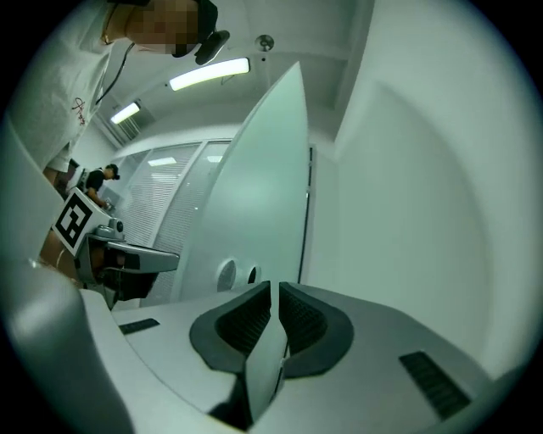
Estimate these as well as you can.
[request] So how far is the spot at pixel (309, 230) from the spot at pixel (318, 203)? [cm] No need to be exact.
[reply] Around 24 cm
[request] Looking at this photo, is the spot at pixel (309, 230) or the spot at pixel (220, 109) farther from where the picture was taken?
[reply] The spot at pixel (220, 109)
[request] From where the camera is, is the spot at pixel (223, 114) the more distant one compared to the spot at pixel (318, 203)? True or false?
[reply] True
[request] How much distance separates the camera from the spot at pixel (327, 146)? [cm] No need to be exact.
[reply] Around 122 cm
[request] What is the distance between the camera and the spot at pixel (321, 113)? [cm] No need to be exact.
[reply] Around 155 cm
[request] Tell me how far into the scene the spot at pixel (324, 246) sits, measured from the camera. [cm] No need to be exact.
[reply] Around 84 cm
[request] What's the as-the-crow-flies distance from the spot at pixel (327, 146) to the spot at pixel (321, 113)? [cm] No need to be exact.
[reply] Around 88 cm
